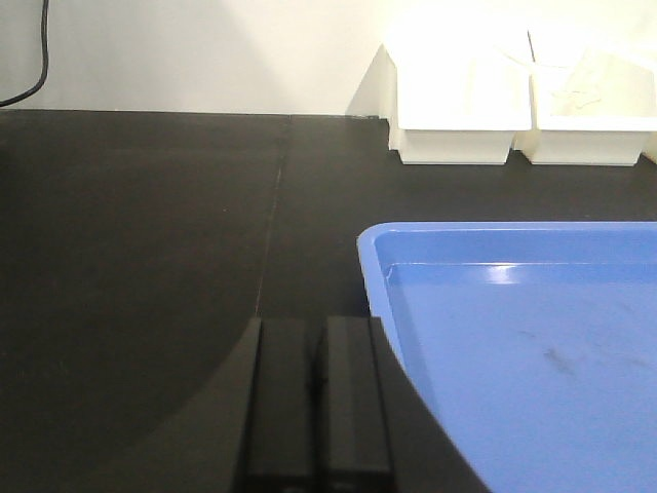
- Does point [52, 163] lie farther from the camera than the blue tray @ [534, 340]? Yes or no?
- yes
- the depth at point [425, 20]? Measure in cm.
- 74.4 centimetres
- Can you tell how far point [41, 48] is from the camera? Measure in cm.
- 75.5 centimetres
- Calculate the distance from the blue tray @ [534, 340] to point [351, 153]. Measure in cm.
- 36.6 centimetres
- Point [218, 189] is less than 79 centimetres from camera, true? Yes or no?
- yes
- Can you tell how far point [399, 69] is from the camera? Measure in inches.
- 24.1 inches
